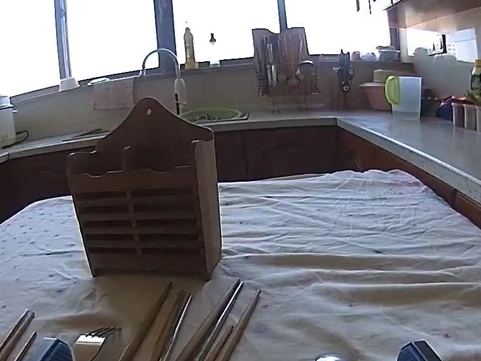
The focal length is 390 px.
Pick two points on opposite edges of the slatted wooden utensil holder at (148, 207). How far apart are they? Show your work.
Real size: about 19.0 cm
Edge pixels: (137, 102), (148, 274)
Size in the image = sqrt((148 - 137)^2 + (274 - 102)^2) = 172 px
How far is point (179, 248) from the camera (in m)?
0.385
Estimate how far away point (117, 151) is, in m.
0.423
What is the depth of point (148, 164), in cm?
39.6
